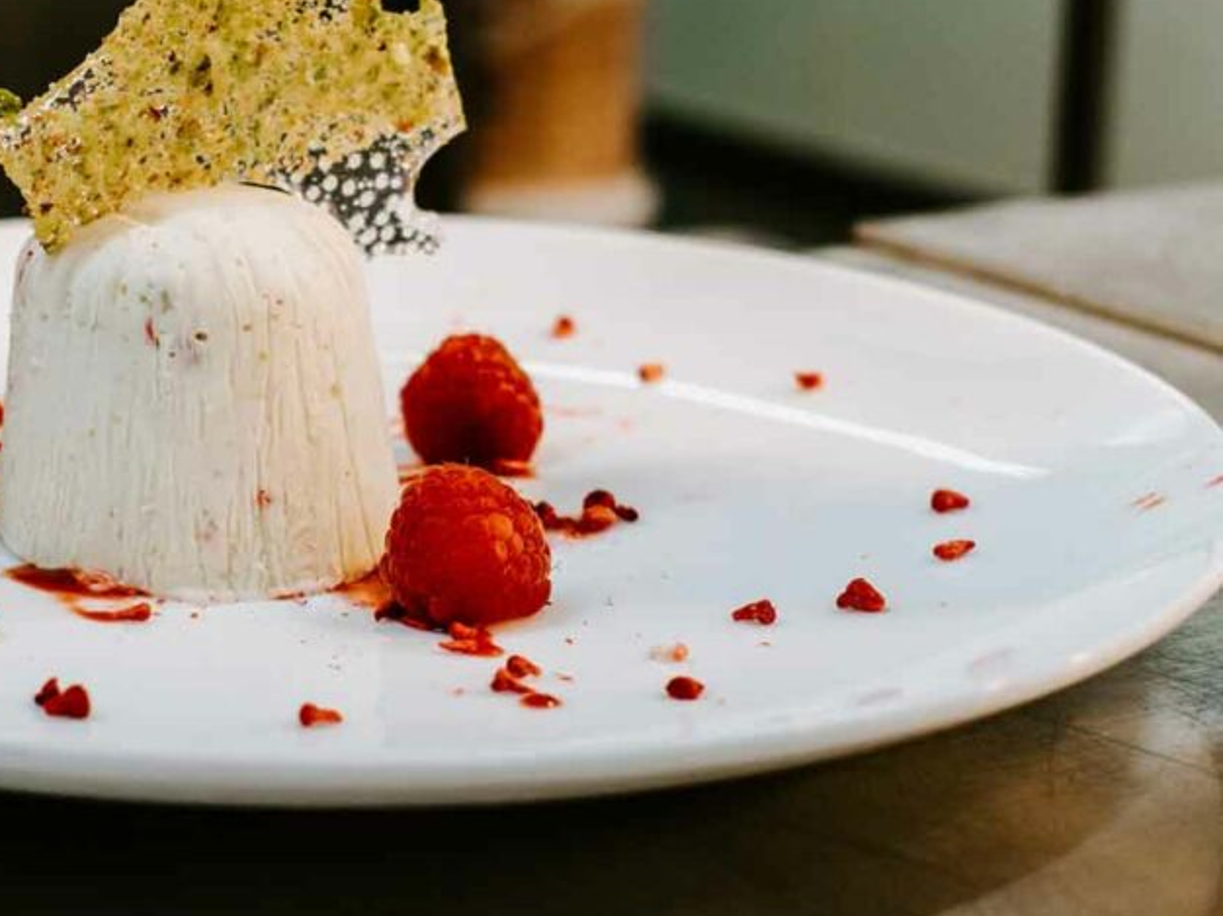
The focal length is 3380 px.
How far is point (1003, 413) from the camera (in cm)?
47.4
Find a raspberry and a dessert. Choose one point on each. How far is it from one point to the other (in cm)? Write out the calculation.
Raspberry: at (465, 549), depth ≈ 40.5 cm
Dessert: at (217, 258), depth ≈ 44.1 cm
Difference across the image ≈ 4.7 cm
Depth difference = 44.1 - 40.5 = 3.6 cm
Distance = √(difference across the image² + depth difference²) = √(4.7² + 3.6²) = 5.9 cm
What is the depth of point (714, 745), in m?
0.338
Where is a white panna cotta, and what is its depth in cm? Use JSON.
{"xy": [200, 403], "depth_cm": 44.2}
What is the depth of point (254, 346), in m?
0.442
